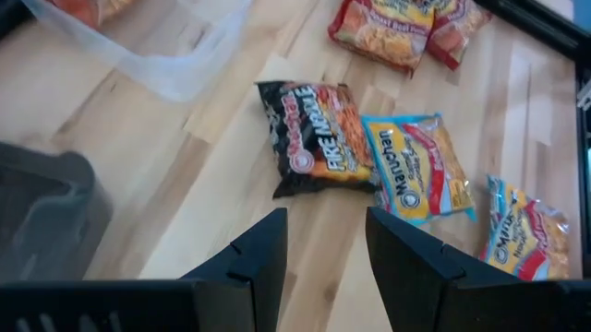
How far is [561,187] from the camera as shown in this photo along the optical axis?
17.49 inches

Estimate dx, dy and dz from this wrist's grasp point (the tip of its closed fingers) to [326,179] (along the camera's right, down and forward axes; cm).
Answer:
(1.8, -0.9, 18.8)

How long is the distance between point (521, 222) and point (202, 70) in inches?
16.44

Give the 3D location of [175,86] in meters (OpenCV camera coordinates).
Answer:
(-0.134, -0.091, 0.326)

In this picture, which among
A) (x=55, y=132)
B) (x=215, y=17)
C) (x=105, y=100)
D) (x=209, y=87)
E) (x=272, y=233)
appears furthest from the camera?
(x=215, y=17)

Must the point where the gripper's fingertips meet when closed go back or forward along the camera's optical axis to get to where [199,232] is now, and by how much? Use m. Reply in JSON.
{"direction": "forward", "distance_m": 0.173}

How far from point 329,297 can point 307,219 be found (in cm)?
8.0

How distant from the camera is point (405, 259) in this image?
0.245 feet

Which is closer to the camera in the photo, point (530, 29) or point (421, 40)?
point (421, 40)

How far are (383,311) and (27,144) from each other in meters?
0.37

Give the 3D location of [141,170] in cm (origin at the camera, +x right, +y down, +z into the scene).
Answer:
(-15.1, 0.1, 28.7)

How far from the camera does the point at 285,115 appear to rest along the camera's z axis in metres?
0.32

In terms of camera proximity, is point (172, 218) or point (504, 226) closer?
point (172, 218)

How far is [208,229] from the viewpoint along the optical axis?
0.29 meters

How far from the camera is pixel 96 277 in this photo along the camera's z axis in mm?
248

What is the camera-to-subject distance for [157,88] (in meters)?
0.32

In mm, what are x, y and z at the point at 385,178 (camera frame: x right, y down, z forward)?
(97, 11, 333)

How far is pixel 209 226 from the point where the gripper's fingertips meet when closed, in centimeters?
20.5

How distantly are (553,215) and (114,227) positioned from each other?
1.619 ft

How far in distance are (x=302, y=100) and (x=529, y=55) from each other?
0.49 metres

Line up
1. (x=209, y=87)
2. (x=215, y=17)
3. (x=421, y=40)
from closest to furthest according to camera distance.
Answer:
(x=209, y=87) → (x=215, y=17) → (x=421, y=40)

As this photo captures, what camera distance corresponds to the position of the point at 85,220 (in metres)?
0.21

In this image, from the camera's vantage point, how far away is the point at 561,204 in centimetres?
43.2

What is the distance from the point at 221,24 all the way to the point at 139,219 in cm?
25.3

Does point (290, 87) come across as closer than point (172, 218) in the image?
No

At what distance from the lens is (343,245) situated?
318mm

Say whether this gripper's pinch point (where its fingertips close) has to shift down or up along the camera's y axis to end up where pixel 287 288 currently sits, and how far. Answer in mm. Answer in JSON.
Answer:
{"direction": "down", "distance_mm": 96}
